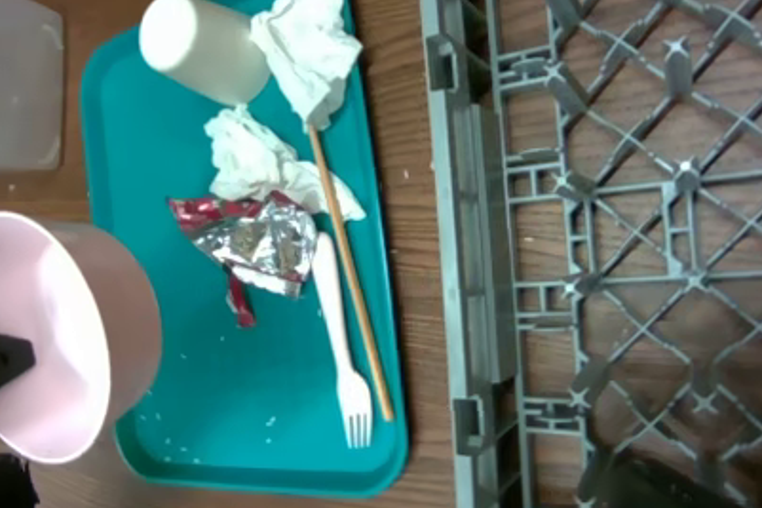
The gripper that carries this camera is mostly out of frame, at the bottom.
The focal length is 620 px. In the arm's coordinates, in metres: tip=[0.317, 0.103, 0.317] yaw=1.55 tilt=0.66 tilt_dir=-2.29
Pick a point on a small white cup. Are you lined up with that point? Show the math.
Small white cup: at (196, 46)
Where the gripper would land if it went straight down: (591, 314)
Gap right in the picture ≈ -0.253 m
Gap up in the picture ≈ 0.181 m
Picture right, in the arm's axes = (cos(yaw), sin(yaw)) = (cos(1.55), sin(1.55)) = (0.021, 1.000)
Picture up, in the arm's axes = (-sin(yaw), cos(yaw)) = (-1.000, 0.021)
Move = gap right × picture right + gap up × picture up = -0.253 × (0.021, 1.000) + 0.181 × (-1.000, 0.021) = (-0.186, -0.249) m
New position = tip + move = (0.317, 0.103) + (-0.186, -0.249) = (0.131, -0.146) m
Distance to move = √((-0.186)² + (-0.249)²) = 0.311 m
Lined up (within 0.02 m)? 0.311 ≥ 0.02, so no
